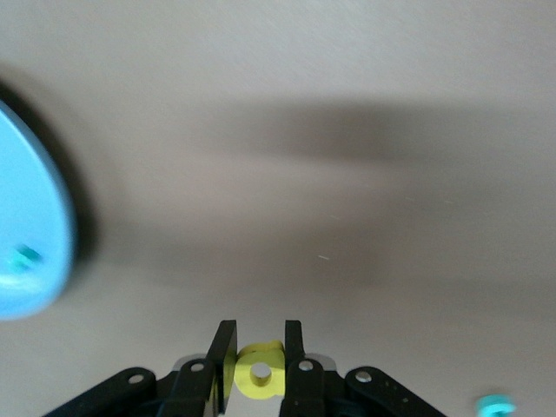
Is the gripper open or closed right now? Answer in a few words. Closed on a small piece
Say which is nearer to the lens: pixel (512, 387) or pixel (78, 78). Pixel (78, 78).
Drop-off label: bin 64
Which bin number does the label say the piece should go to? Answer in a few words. Bin 64
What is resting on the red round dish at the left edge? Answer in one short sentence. The round dish at the left edge is blue, not red, and a small teal piece is on it.
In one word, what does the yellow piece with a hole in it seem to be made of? Plastic
